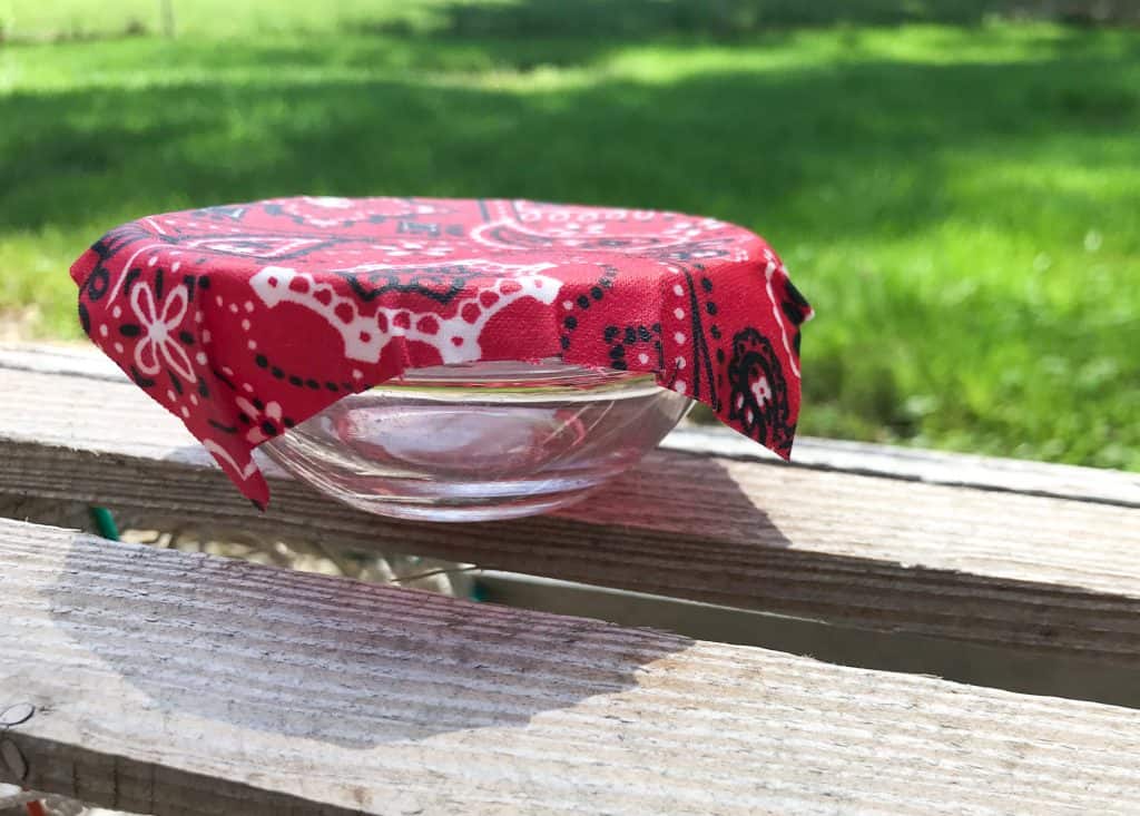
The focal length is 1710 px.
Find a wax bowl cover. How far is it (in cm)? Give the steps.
Position in the image: (431, 305)
Opposite edges: (84, 305), (807, 305)
Span in pixels = 807 - 84 = 723 px
Actual span: about 17.1 cm
Distance from the camera = focal length * actual span / span in pixels = 1710 * 17.1 / 723 = 40.4 cm
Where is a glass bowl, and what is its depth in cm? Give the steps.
Position in the image: (479, 439)
Opposite edges: (274, 460), (687, 409)
Span in pixels = sqrt((687 - 274)^2 + (460 - 409)^2) = 416 px
Actual span: about 10.6 cm
Distance from the camera = focal length * actual span / span in pixels = 1710 * 10.6 / 416 = 43.6 cm
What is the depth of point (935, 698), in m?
0.39
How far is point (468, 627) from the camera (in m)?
0.42
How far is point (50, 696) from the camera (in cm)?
38.6
